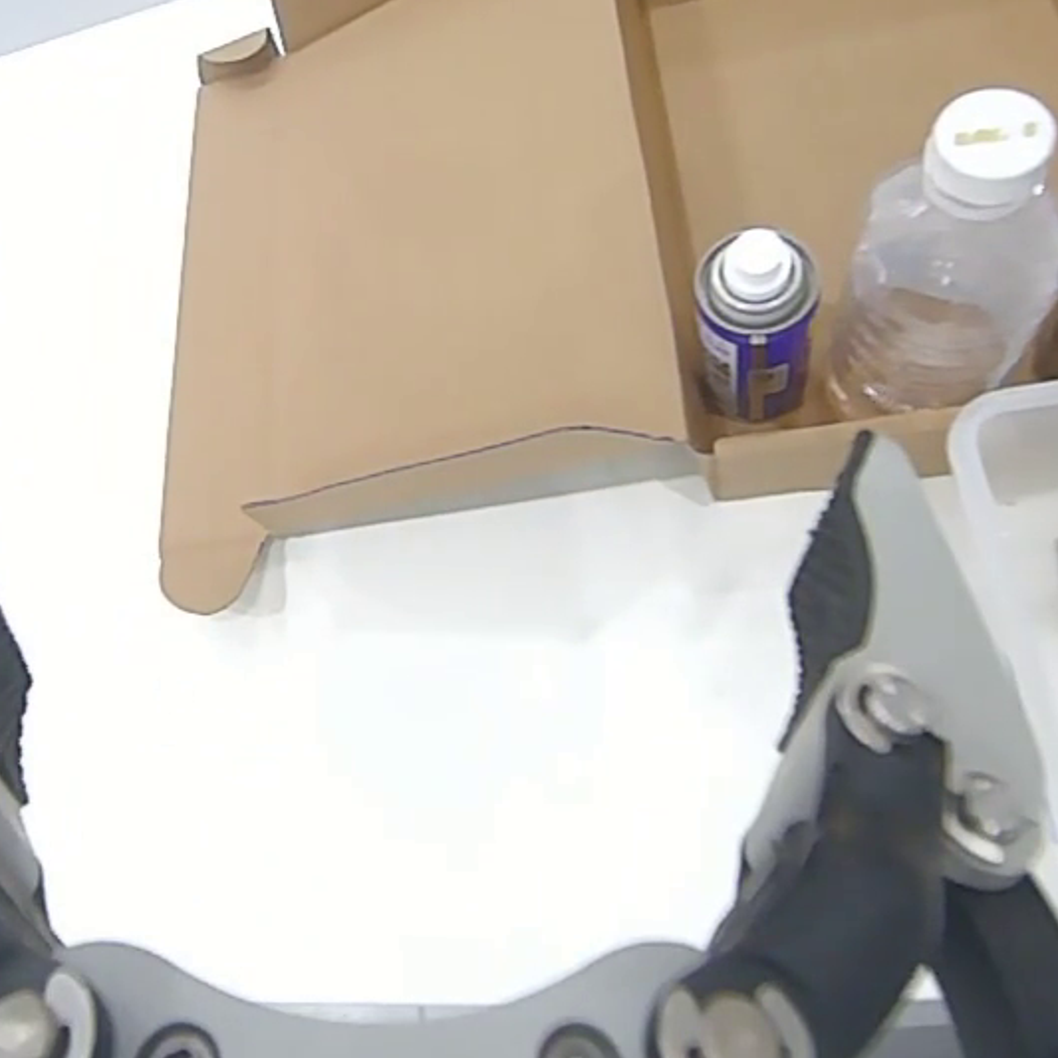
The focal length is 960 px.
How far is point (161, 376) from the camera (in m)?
0.54
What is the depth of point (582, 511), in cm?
43.3
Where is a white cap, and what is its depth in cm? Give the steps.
Location: (995, 143)
Edge pixels: (927, 139), (1053, 157)
Size in pixels = √((1053 − 927)² + (157 − 139)²) = 127 px
Physical size ≈ 3.1 cm
Depth = focal length × physical size ÷ size in pixels = 960 × 3.1 ÷ 127 = 23.4 cm
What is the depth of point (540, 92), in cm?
46.0
